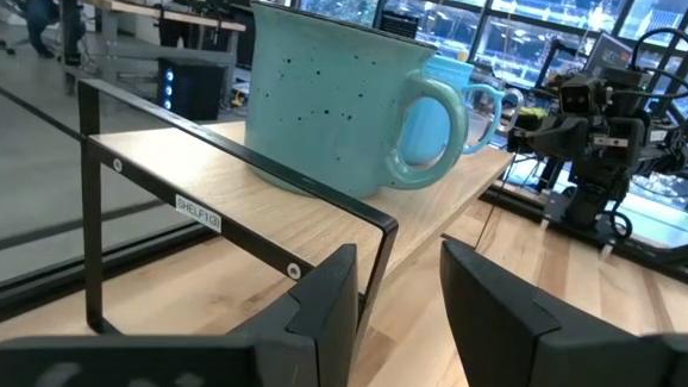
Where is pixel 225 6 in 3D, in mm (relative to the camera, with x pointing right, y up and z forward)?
(-1092, 1730, 3600)

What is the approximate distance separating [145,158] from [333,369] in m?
0.194

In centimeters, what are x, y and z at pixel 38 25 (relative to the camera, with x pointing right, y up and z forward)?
(-289.0, 159.2, 376.0)

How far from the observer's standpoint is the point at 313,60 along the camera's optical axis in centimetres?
19.3

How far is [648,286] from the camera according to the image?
0.569m

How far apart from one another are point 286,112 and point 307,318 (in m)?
0.160

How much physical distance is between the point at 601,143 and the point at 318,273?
1.912ft

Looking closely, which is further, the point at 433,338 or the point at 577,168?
the point at 577,168

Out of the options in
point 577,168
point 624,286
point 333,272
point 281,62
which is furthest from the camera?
point 577,168

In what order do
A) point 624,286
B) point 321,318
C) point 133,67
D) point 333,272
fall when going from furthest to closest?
point 133,67
point 624,286
point 333,272
point 321,318

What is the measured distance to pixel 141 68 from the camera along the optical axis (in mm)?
3354

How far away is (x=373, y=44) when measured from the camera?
0.188m

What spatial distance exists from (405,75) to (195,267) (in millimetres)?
279

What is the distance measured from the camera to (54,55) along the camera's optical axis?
3860mm

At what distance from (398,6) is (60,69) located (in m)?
3.410

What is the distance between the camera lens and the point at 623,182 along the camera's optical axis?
61.2 cm

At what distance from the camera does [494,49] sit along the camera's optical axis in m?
3.497

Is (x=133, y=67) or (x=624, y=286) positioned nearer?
(x=624, y=286)

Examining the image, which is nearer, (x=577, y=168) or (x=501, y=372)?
(x=501, y=372)

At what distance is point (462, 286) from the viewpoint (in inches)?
3.41

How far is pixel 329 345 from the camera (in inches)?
2.58

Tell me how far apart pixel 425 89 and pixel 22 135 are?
3062 millimetres

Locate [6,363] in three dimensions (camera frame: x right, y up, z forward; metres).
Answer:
(-0.031, -0.016, 0.037)
